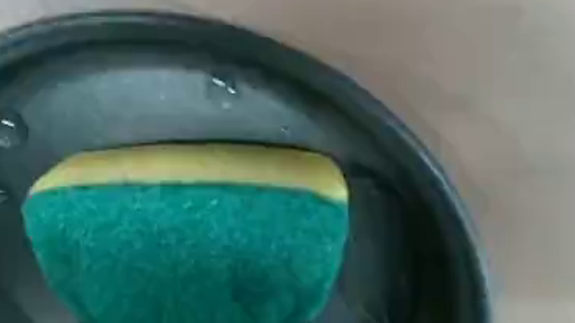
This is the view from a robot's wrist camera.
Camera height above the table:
0.146 m.
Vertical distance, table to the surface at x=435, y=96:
0.000 m.
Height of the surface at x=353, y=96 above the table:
0.022 m.
